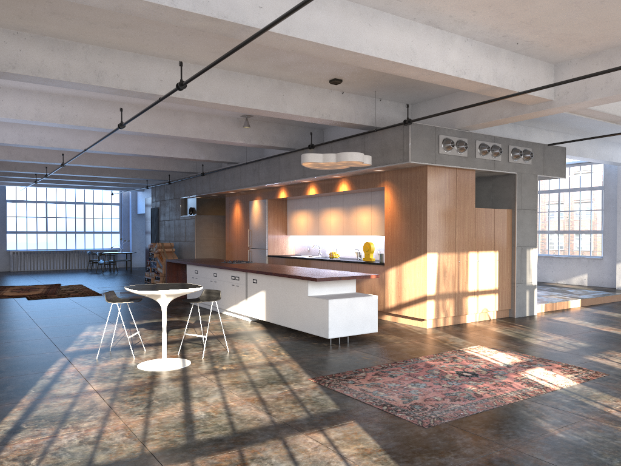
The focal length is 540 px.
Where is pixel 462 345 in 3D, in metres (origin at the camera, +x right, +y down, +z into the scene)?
(1.83, 1.43, 7.61)

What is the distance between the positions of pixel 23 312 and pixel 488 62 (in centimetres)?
978

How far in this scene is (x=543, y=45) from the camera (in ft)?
22.3

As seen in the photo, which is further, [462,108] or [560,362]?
[462,108]

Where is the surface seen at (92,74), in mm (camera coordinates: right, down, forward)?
(-3047, -2153, 6788)

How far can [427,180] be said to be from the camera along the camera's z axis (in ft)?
29.0

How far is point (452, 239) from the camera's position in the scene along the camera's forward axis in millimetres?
9215

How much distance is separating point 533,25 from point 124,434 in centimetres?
594

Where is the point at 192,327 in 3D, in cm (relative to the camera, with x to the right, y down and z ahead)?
(-237, 140, 903)

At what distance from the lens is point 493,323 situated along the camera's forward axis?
9.45 meters

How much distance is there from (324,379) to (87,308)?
7.54m

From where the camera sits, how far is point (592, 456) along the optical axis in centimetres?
383

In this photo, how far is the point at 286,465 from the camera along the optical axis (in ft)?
12.1

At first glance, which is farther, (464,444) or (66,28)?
(66,28)

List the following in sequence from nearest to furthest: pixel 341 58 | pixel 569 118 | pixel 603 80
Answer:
pixel 341 58 → pixel 603 80 → pixel 569 118

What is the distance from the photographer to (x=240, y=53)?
23.3ft

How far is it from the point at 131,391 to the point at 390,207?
5.62 meters

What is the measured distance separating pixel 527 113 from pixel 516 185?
235 cm

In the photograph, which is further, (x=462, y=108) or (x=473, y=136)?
(x=473, y=136)

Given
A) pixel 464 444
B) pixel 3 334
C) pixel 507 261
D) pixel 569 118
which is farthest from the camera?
pixel 569 118

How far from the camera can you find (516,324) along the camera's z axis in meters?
9.33

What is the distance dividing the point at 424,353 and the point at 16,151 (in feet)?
39.8

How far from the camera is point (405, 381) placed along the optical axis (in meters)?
5.74
